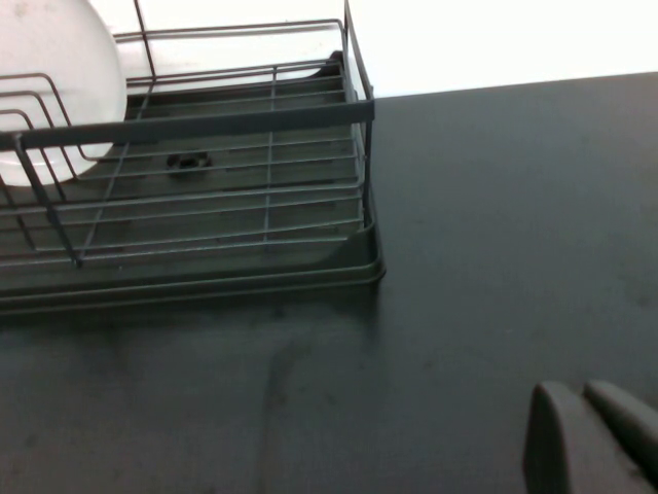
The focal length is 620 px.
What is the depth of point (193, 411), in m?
0.35
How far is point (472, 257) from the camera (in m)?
0.43
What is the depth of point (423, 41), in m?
0.63
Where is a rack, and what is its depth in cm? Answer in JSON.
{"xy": [229, 187], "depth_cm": 50.6}
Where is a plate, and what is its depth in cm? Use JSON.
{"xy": [58, 38], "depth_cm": 49.6}
